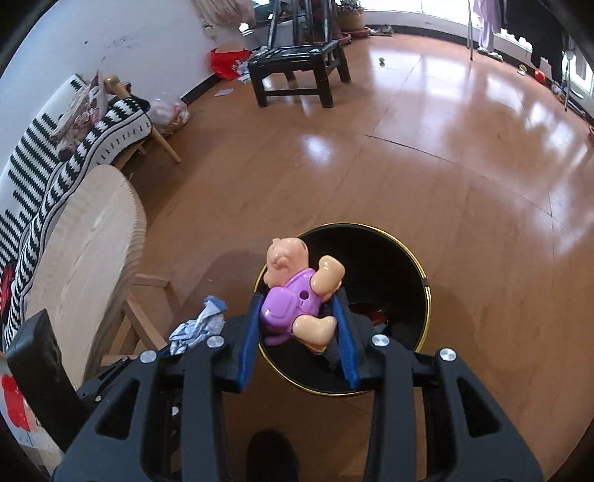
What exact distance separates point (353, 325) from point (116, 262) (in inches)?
8.10

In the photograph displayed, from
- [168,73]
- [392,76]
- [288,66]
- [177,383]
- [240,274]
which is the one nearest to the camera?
[177,383]

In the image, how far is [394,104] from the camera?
0.832 metres

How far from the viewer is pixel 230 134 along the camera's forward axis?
1009 mm

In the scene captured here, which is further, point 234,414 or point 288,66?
point 288,66

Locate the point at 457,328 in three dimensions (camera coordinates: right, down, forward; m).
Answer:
(0.376, 0.202, 0.415)

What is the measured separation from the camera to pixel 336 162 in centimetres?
73.3

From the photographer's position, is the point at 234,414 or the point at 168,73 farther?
the point at 168,73

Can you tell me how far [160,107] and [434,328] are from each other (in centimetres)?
173.4

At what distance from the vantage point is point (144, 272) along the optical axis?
74.7 centimetres

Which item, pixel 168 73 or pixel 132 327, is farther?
pixel 168 73

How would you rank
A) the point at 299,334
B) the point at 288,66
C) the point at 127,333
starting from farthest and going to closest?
1. the point at 288,66
2. the point at 127,333
3. the point at 299,334

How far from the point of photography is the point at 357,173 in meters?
0.690

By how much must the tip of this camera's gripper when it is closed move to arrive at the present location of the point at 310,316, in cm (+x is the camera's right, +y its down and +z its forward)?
(0.5, -0.2, -2.4)

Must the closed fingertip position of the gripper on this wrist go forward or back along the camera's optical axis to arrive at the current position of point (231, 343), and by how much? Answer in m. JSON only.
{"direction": "back", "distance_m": 0.051}

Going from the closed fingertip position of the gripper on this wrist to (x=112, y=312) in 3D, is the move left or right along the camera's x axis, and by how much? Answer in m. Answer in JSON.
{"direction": "left", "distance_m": 0.168}

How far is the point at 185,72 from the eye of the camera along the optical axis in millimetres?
1292

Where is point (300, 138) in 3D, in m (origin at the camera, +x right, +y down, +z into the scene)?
(0.008, -0.420, 0.843)

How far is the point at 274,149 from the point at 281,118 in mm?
237

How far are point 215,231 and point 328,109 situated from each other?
0.732m

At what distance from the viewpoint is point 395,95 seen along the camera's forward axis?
2.841 feet

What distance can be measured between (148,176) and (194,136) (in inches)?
14.25

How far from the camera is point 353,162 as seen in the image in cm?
71.5

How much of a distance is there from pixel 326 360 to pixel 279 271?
38.0 centimetres

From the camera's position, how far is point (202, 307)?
616mm

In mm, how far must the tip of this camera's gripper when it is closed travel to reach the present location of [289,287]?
21

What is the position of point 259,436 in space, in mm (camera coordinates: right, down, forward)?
(-97, 482, 411)
